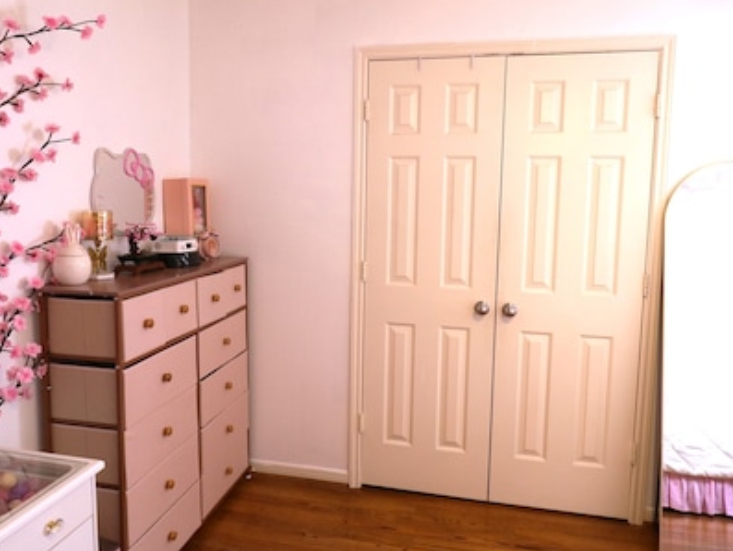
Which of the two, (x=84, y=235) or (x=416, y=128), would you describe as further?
(x=416, y=128)

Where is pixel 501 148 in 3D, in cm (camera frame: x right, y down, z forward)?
(59, -56, 248)

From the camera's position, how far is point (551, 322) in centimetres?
255

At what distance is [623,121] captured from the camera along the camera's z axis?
7.78 feet

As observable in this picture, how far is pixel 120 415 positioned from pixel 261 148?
1.44m

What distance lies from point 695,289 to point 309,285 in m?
1.70

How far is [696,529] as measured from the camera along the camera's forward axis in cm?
238

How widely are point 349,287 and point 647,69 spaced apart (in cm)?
159

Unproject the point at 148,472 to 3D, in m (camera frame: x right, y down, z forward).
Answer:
(-0.75, 0.67, 1.93)

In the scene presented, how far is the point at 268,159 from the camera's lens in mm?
2704

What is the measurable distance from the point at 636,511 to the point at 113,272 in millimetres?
2436

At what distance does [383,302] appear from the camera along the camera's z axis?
2692mm

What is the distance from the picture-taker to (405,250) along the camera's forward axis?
2636mm

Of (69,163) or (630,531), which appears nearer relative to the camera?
(69,163)

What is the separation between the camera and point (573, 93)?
2.38 m

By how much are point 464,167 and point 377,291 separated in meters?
0.70

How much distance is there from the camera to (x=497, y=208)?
99.1 inches

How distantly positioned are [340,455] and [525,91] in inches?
76.2

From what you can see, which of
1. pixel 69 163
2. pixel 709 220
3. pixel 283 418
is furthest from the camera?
pixel 283 418

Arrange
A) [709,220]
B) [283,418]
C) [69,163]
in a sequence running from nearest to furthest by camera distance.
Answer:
[69,163] → [709,220] → [283,418]

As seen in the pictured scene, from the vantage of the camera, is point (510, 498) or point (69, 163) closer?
point (69, 163)

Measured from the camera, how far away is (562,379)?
257cm

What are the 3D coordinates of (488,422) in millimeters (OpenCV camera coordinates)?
(564, 680, 2661)
